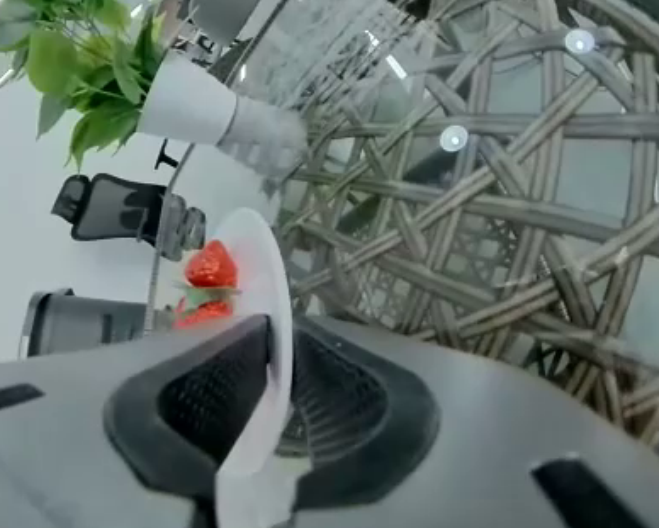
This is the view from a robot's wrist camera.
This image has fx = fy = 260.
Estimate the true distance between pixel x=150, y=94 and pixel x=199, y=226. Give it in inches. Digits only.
6.5
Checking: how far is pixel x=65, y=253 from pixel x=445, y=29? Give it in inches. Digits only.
80.4
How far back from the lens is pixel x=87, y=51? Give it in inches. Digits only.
4.7
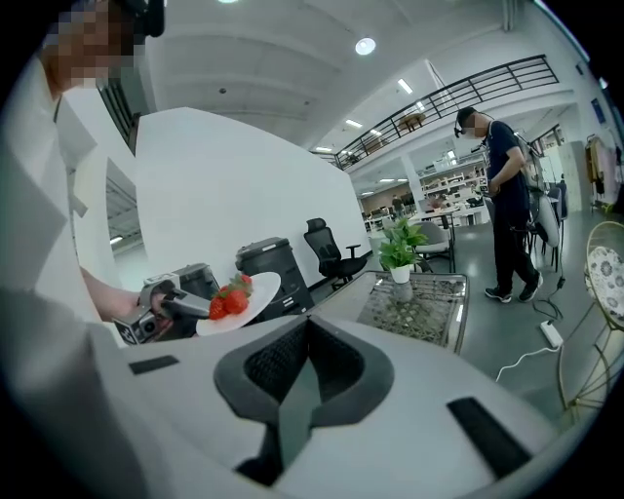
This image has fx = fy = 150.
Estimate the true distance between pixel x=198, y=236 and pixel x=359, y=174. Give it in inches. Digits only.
206.2
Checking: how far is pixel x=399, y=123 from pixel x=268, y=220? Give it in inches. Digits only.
197.0
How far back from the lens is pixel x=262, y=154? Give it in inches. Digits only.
82.4
